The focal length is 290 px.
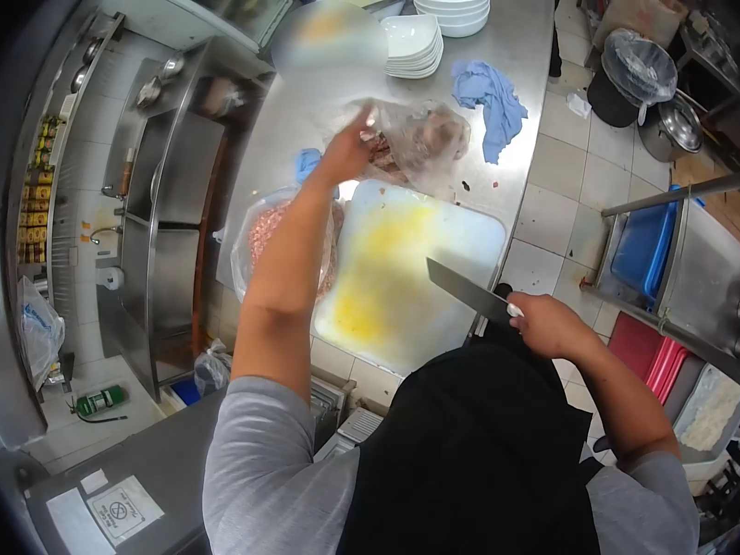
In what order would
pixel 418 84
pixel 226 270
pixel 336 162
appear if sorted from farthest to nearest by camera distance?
pixel 226 270 → pixel 418 84 → pixel 336 162

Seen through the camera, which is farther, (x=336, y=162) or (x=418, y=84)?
(x=418, y=84)

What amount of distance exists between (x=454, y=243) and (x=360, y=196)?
0.231 meters

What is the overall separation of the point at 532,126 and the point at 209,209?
1896 millimetres

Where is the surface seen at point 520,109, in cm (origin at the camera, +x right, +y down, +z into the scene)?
(32.4, -37.0, 48.0)

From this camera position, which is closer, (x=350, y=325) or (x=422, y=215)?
(x=422, y=215)

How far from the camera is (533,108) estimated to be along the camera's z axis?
485mm

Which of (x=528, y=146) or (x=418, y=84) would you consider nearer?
(x=528, y=146)

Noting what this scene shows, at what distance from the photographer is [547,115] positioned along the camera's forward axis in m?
1.113

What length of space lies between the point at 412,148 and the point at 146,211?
168.5 cm

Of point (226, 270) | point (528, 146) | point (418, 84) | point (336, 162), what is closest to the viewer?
point (336, 162)

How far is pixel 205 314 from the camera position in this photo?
2036 mm

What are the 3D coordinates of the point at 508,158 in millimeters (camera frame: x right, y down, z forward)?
(295, -256, 520)

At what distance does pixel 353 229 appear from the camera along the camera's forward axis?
0.628 m

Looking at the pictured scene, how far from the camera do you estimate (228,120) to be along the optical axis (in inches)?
55.77

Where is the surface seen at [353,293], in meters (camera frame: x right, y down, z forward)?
(-0.038, 0.035, 0.637)

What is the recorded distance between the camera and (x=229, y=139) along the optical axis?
1511mm

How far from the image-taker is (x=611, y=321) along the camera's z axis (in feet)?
3.578

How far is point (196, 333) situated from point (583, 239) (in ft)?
8.794

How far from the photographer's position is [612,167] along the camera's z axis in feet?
3.293

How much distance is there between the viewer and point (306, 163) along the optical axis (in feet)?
2.187

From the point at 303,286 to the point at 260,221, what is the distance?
0.378 meters

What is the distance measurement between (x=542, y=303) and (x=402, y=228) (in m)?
0.329
